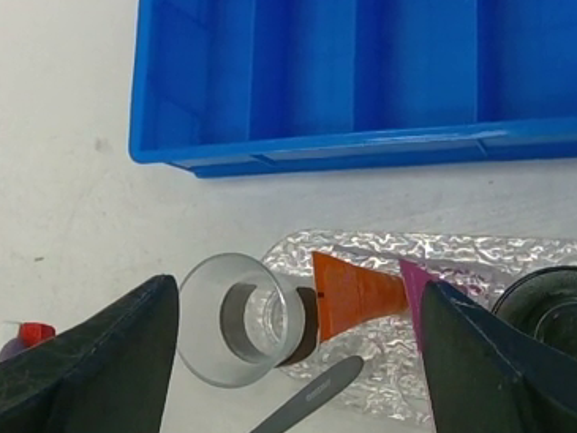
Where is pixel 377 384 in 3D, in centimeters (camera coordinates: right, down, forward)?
(6.5, 12.2, 45.1)

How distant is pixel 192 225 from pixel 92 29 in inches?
9.51

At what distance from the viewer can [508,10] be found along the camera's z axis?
17.45 inches

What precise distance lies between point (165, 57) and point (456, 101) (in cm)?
23.1

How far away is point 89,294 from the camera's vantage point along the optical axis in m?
0.586

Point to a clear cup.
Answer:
(236,320)

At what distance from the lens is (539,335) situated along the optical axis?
0.373m

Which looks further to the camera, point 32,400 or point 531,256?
point 531,256

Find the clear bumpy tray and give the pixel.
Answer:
(501, 261)

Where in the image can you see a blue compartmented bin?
(391, 13)

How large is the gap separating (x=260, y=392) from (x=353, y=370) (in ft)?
0.306

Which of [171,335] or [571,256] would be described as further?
[571,256]

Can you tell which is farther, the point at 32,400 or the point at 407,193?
the point at 407,193

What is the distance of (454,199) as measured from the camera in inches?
17.61

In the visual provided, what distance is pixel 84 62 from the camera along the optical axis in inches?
24.77

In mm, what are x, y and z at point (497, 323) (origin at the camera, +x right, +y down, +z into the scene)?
(38, 19, 111)

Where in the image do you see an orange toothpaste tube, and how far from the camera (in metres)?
(359, 289), 0.351 metres

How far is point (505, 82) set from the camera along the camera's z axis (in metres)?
0.437

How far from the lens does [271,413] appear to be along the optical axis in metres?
0.490

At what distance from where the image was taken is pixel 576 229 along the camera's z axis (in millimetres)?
409

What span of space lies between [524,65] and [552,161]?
7.2 centimetres
